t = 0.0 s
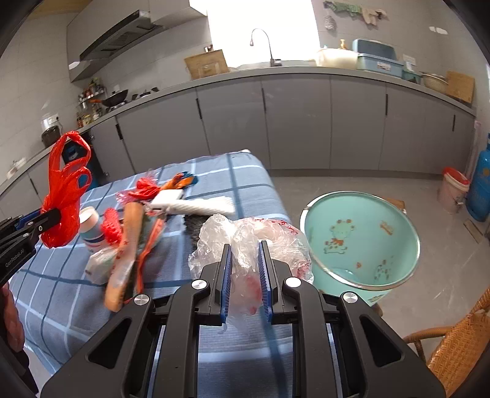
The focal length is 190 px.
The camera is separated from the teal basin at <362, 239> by 364 mm.
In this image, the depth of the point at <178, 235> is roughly 311 mm.
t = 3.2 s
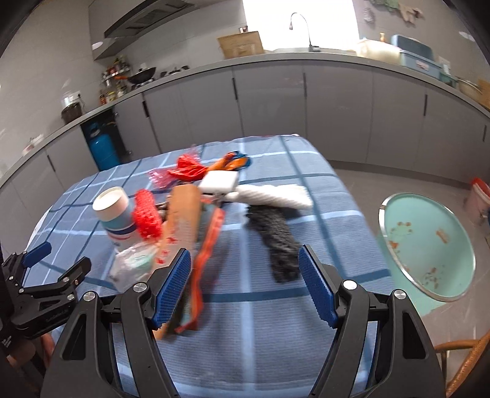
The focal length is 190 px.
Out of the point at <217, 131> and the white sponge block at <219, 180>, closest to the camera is the white sponge block at <219, 180>.
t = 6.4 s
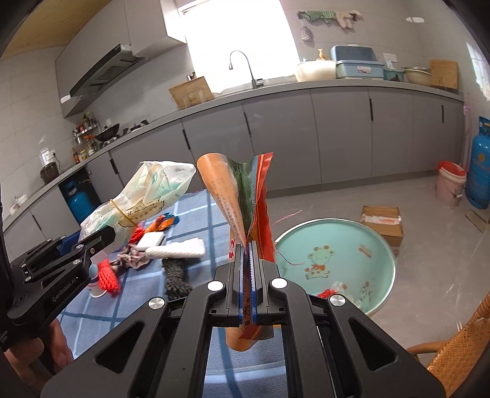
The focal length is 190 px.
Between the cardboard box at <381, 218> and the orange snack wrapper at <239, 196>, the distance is 854 mm.
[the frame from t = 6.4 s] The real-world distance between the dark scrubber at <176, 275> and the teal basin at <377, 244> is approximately 347 mm.
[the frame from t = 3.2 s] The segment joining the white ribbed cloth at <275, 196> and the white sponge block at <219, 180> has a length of 113 mm.
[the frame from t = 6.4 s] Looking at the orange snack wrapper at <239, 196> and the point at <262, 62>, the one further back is the point at <262, 62>.
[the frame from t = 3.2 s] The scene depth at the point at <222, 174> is 322 mm.
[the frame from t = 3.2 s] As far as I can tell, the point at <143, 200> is 254 mm from the camera.
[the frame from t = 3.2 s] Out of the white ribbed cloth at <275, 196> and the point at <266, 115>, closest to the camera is the white ribbed cloth at <275, 196>.
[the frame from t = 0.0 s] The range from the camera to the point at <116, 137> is 1370 mm.
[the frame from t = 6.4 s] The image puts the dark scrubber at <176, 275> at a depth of 273 mm.
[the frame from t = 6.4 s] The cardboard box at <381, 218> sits 695 mm from the camera.
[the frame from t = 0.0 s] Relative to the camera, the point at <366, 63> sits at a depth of 875 mm.
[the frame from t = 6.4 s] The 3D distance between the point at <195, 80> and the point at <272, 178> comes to 1073 mm.
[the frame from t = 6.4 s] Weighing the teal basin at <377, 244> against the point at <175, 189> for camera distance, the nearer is the point at <175, 189>.
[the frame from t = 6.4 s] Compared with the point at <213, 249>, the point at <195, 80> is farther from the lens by 992 mm.
